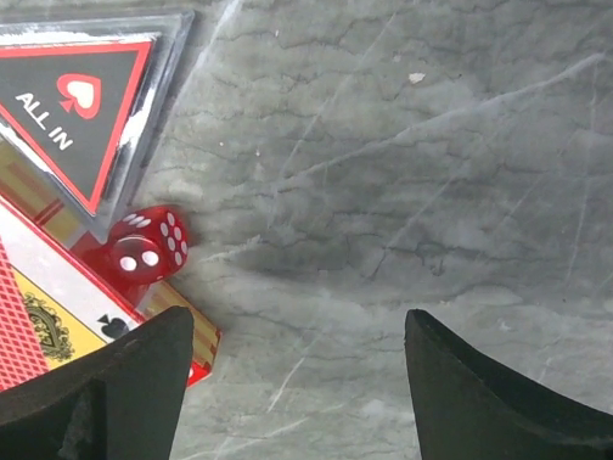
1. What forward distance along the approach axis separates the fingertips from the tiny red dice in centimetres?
1.7
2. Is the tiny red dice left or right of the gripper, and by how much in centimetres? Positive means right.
-4.3
